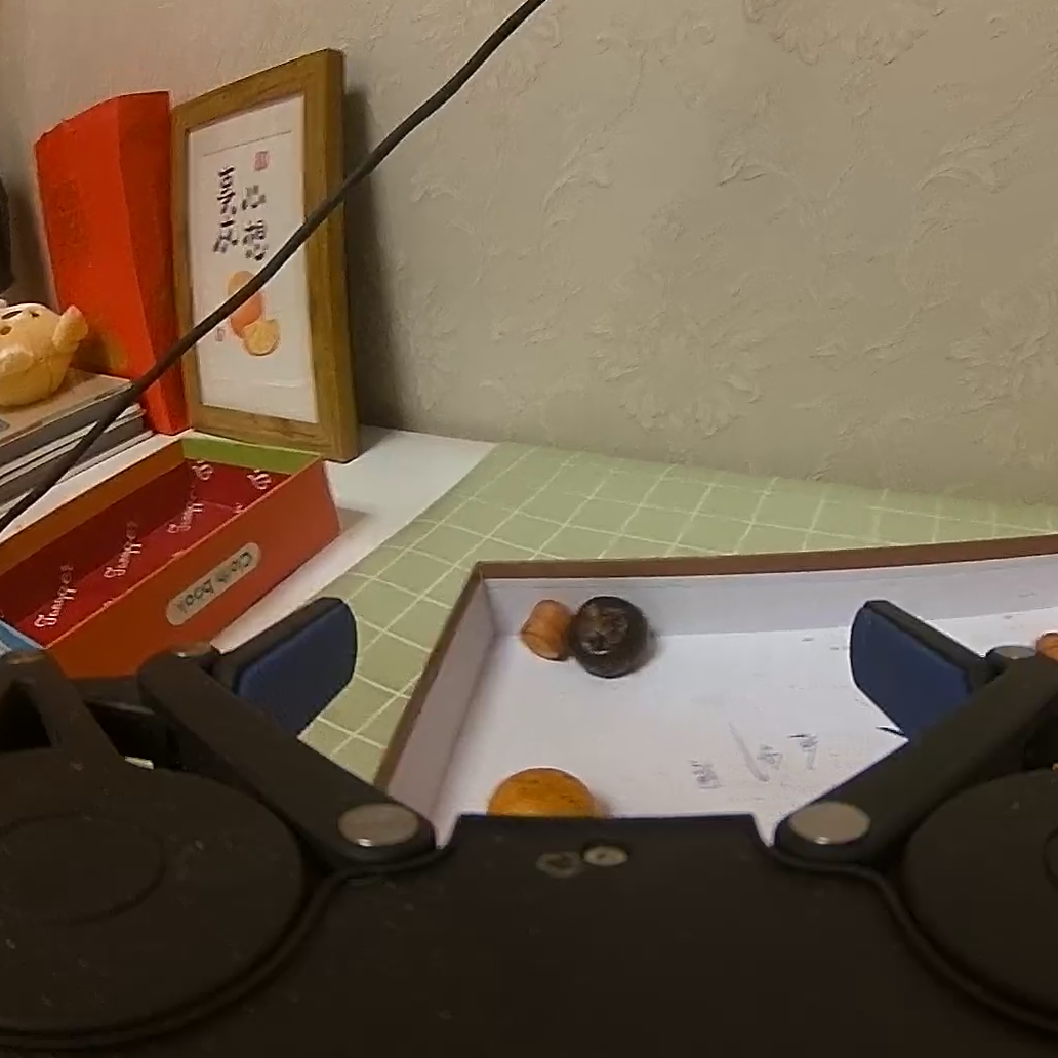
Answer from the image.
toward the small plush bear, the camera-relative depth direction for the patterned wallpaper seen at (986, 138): farther
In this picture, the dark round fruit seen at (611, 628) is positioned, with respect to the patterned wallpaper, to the left.
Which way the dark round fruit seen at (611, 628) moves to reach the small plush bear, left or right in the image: left.
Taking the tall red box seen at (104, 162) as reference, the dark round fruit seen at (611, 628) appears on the right side in the photo.
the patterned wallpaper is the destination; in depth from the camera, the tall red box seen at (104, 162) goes closer
